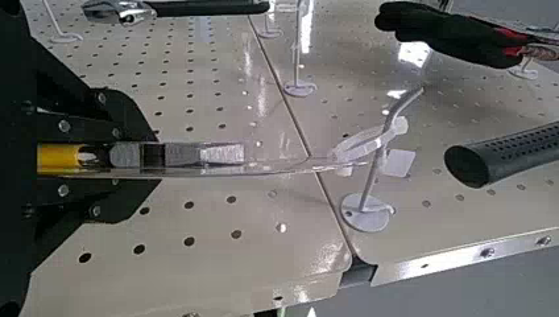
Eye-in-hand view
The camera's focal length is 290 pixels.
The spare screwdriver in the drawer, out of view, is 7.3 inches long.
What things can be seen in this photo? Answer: There is a perforated board with hooks, a wrench, a dark glove, a black handle, a clear plastic item and part of a gripper.
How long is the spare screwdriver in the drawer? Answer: The spare screwdriver is 7.3 inches long.
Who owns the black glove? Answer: The photo doesn't show who owns the glove, so I can't tell.
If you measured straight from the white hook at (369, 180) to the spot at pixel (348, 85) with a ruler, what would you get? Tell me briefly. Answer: 19.4 centimetres
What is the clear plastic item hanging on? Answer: A hook on the perforated board.
